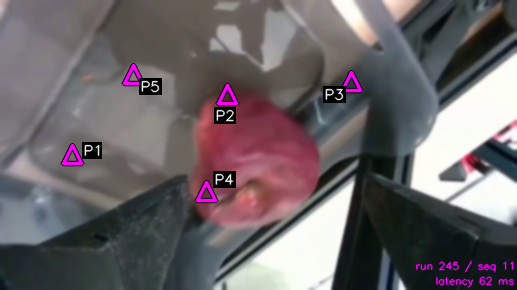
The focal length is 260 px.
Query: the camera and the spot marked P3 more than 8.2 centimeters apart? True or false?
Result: true
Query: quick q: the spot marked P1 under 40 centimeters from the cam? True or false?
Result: true
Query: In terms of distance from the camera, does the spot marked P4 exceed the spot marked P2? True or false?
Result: false
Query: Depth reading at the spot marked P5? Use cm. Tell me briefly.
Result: The spot marked P5 sits 14.6 centimeters from the camera.
